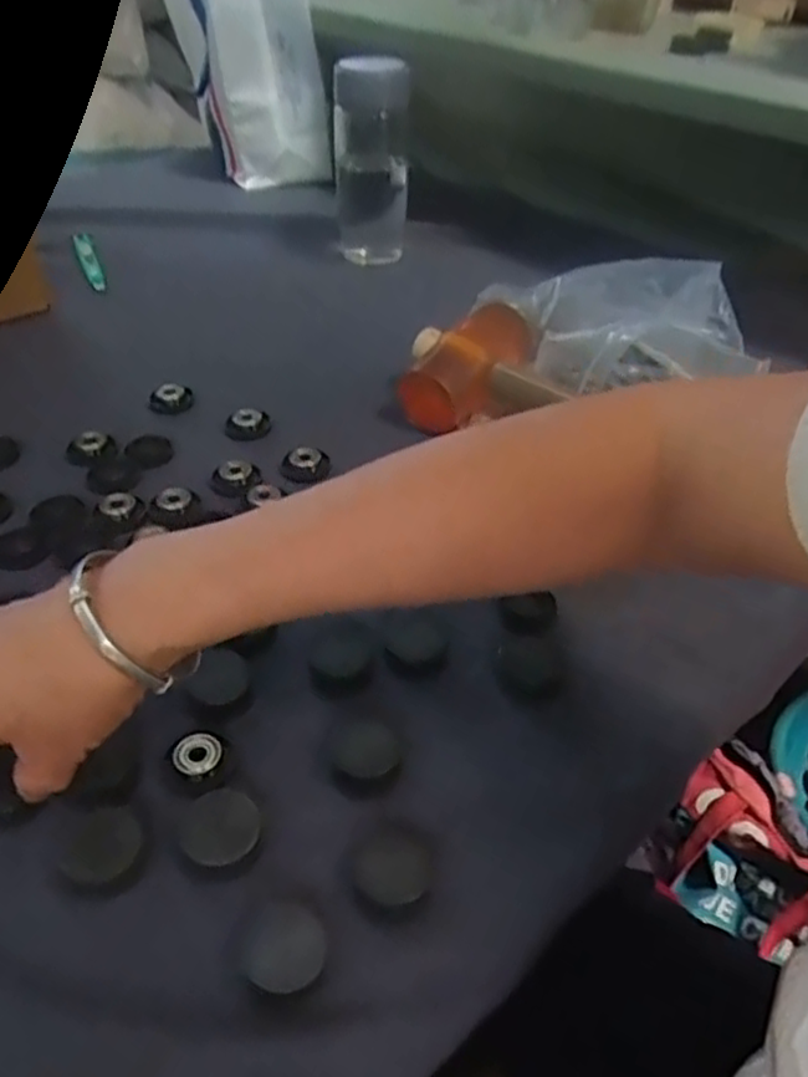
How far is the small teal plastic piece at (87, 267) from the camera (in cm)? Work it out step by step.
Opposite edges: (78, 232), (101, 293)
Actual size ≈ 6.5 cm
Size in pixels = √((101 - 78)² + (293 - 232)²) = 65 px
Focal length ≈ 820 px
Depth = focal length × actual size / size in pixels = 820 × 6.5 / 65 = 82.0 cm
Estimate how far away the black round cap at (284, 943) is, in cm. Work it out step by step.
Opposite edges: (284, 901), (284, 996)
Actual size ≈ 3.6 cm
Size in pixels = 996 - 901 = 95 px
Depth = focal length × actual size / size in pixels = 820 × 3.6 / 95 = 31.1 cm
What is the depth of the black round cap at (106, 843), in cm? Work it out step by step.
Opposite edges: (64, 848), (143, 848)
Actual size ≈ 3.3 cm
Size in pixels = 143 - 64 = 79 px
Depth = focal length × actual size / size in pixels = 820 × 3.3 / 79 = 34.3 cm
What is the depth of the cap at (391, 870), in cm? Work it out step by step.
Opposite edges: (350, 870), (432, 870)
Actual size ≈ 3.4 cm
Size in pixels = 432 - 350 = 82 px
Depth = focal length × actual size / size in pixels = 820 × 3.4 / 82 = 34.0 cm
